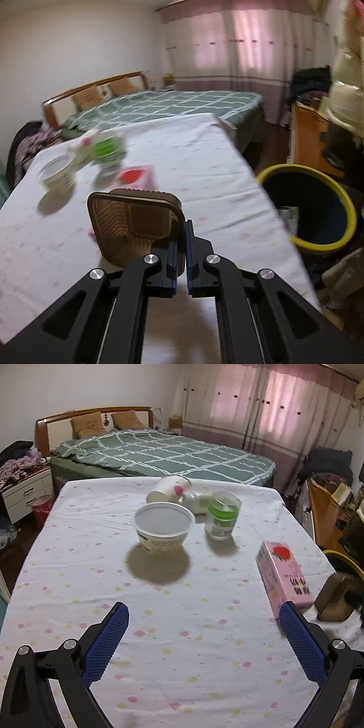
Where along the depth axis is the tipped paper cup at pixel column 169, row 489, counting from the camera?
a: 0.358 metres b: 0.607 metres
a
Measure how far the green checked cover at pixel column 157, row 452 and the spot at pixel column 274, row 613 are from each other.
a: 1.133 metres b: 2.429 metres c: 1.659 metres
c
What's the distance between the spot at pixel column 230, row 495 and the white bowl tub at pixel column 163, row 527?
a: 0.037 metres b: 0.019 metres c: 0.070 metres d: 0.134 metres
d
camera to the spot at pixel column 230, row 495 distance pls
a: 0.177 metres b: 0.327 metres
b
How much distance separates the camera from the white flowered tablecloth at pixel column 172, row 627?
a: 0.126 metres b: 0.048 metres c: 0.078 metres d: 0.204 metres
d
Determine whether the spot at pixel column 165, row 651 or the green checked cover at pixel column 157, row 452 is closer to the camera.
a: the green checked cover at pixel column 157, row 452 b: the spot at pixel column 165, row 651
b
